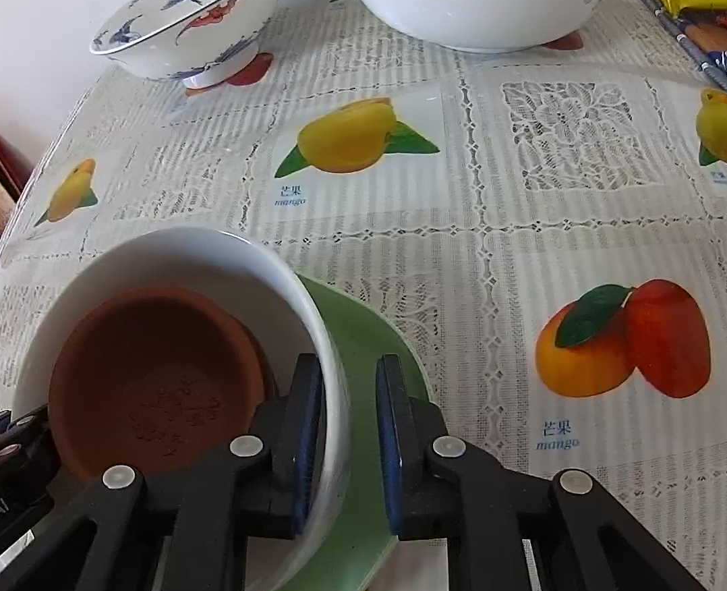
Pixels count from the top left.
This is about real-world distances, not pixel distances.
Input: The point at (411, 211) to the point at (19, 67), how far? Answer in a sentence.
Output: As the crow flies, the point at (411, 211) to the point at (19, 67) is 23.8 inches.
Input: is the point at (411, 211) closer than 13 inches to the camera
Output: yes
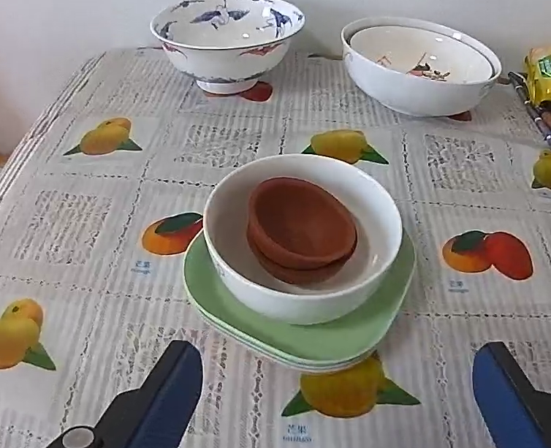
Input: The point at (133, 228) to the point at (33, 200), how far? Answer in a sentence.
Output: As the crow flies, the point at (133, 228) to the point at (33, 200) is 4.6 inches.
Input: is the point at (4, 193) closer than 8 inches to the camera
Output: no
